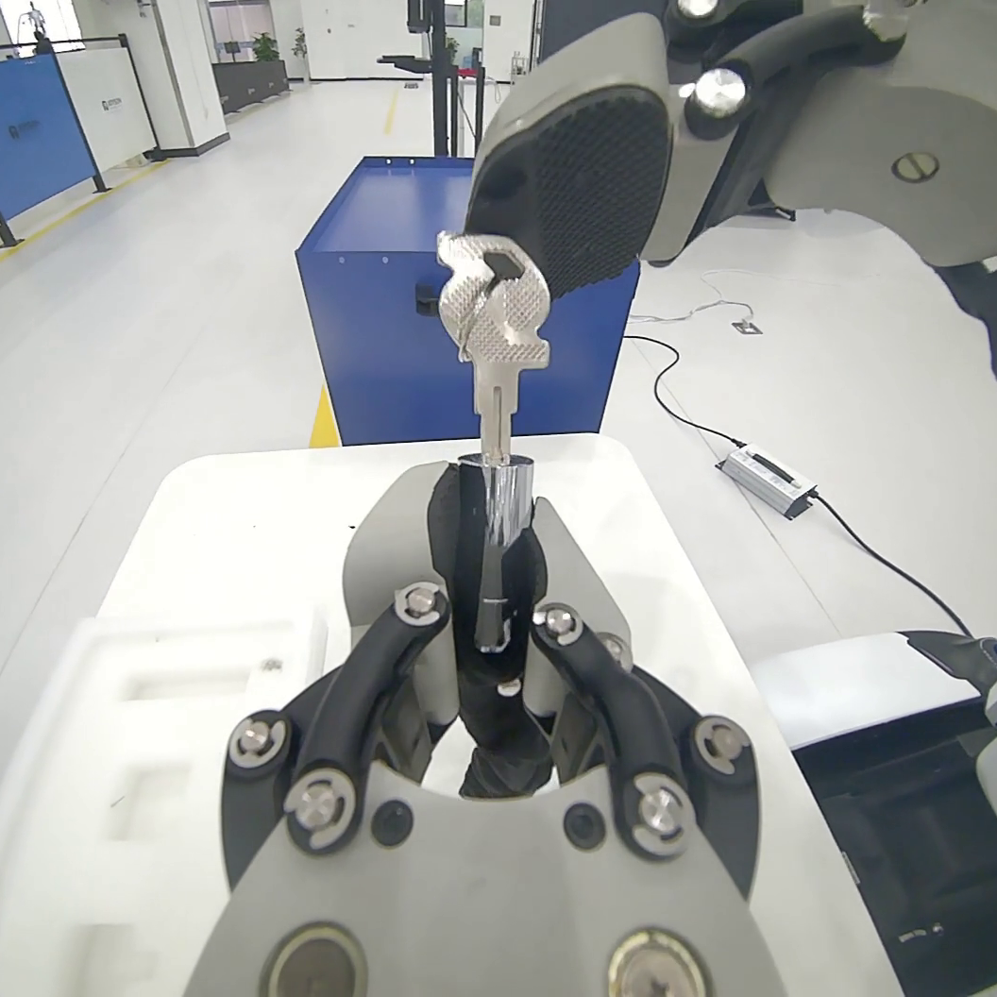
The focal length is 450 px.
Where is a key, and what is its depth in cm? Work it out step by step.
Position in the image: (494, 306)
Edges: (492, 236), (499, 465)
Apparent span = √((499 - 492)² + (465 - 236)²) = 229 px
Real span ≈ 5.4 cm
Depth = focal length · real span / apparent span = 450 · 5.4 / 229 = 10.6 cm
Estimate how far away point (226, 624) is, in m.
0.380
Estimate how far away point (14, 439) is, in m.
1.501
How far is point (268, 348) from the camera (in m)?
1.965
